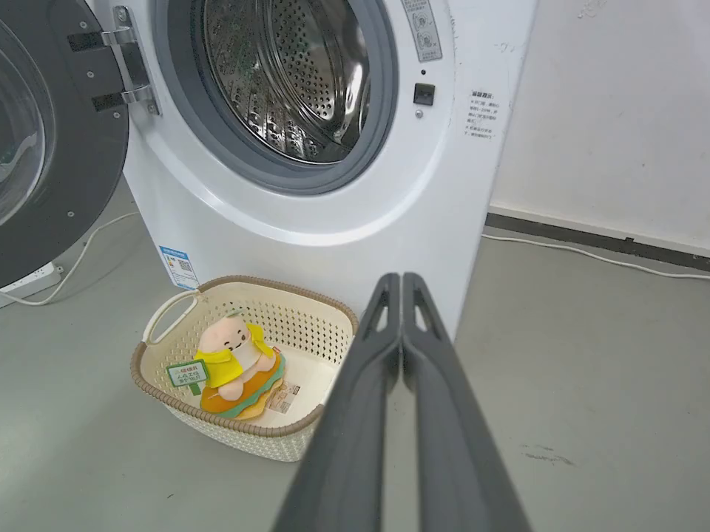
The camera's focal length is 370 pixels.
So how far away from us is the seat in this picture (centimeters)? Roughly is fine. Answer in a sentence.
I can't tell, because I don't see any seat.
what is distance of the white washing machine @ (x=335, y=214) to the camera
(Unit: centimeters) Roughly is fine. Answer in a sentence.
From where the picture was taken, the white washing machine @ (x=335, y=214) is about 55 cm away.
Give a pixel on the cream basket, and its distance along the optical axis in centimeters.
(x=246, y=369), 58 cm
